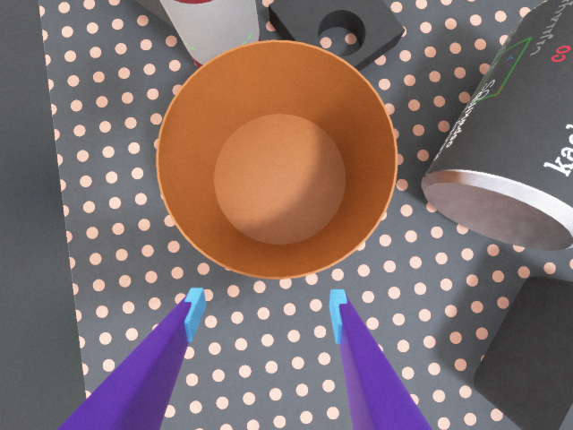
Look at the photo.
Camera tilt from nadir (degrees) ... 2
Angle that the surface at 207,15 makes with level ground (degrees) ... 90
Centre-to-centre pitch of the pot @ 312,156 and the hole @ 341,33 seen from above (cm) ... 9.8
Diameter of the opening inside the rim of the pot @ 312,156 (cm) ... 10.6
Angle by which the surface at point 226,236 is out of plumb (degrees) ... 13
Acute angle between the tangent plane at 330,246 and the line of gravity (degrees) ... 11
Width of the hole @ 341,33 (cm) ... 3.0
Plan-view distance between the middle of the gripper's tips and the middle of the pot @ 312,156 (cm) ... 6.4
